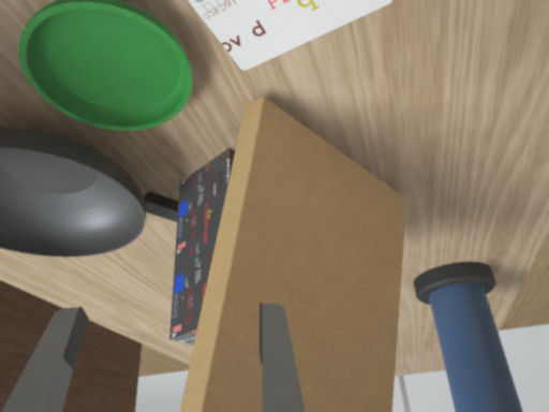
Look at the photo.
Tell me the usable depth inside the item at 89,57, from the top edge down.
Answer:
approx. 1.0 cm
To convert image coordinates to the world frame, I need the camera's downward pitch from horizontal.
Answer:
approx. 32°
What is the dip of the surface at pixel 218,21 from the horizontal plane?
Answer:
approx. 0°
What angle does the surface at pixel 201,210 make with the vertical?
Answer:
approx. 0°
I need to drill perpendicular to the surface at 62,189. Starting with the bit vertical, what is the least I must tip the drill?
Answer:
approx. 1°
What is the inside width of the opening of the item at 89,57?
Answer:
approx. 7.7 cm
